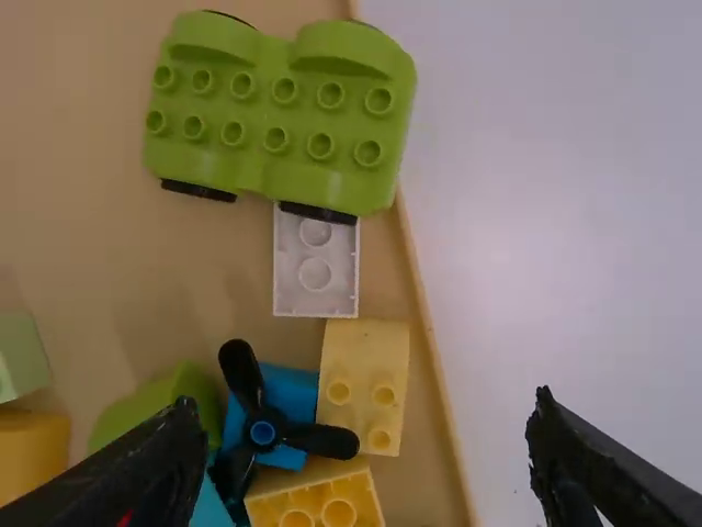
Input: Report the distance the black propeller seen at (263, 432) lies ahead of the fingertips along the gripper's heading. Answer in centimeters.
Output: Around 4.0 centimeters.
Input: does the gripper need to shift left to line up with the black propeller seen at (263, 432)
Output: Yes.
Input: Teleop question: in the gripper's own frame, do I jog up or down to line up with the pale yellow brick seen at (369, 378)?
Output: Down.
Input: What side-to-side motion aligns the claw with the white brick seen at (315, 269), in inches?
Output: 0.7 inches to the left.
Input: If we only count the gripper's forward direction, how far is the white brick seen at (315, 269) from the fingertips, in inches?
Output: Around 3.0 inches.
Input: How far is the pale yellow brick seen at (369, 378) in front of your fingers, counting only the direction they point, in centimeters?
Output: Around 5.2 centimeters.
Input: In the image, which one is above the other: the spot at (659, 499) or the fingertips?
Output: The fingertips.
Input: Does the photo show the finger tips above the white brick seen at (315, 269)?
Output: No.
